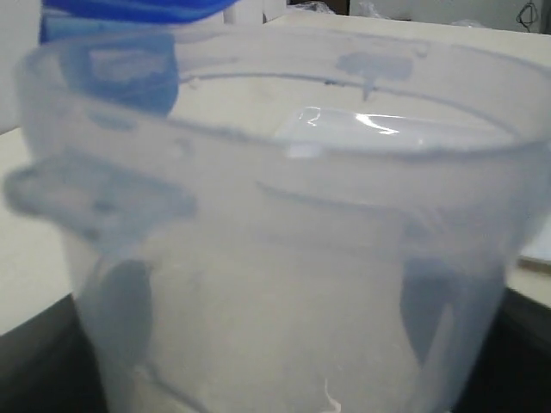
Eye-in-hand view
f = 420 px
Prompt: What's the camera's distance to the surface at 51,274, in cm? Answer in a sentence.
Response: The estimated depth of the surface at 51,274 from the camera is 26.1 cm.

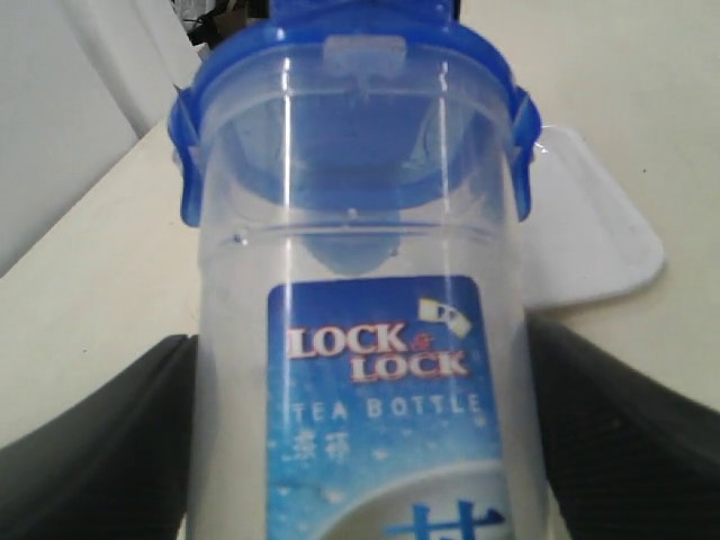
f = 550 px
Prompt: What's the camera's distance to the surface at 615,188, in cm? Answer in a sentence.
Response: The estimated depth of the surface at 615,188 from the camera is 32.7 cm.

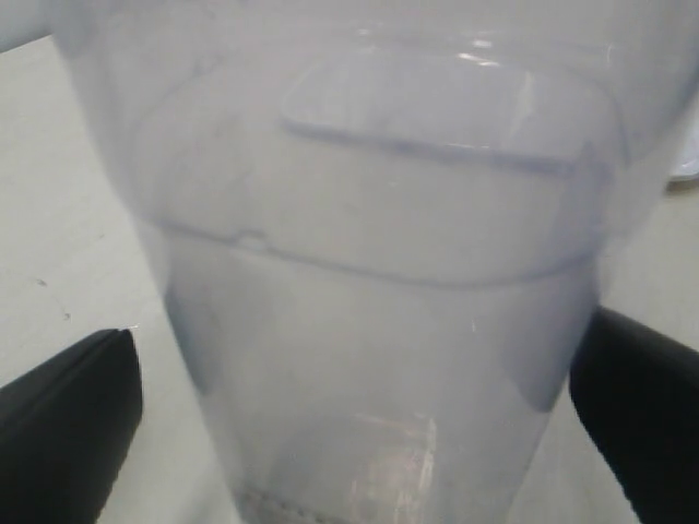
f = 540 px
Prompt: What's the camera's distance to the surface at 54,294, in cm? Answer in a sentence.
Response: The estimated depth of the surface at 54,294 from the camera is 22.4 cm.

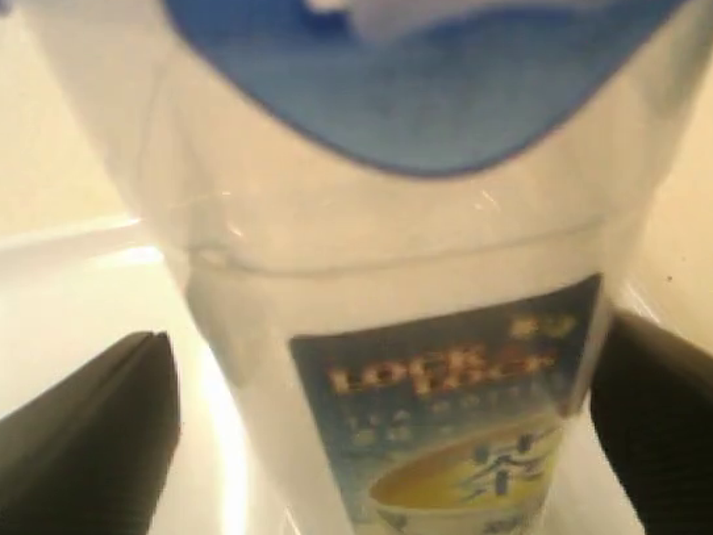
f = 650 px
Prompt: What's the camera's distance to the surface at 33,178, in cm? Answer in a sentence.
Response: The estimated depth of the surface at 33,178 from the camera is 25.6 cm.

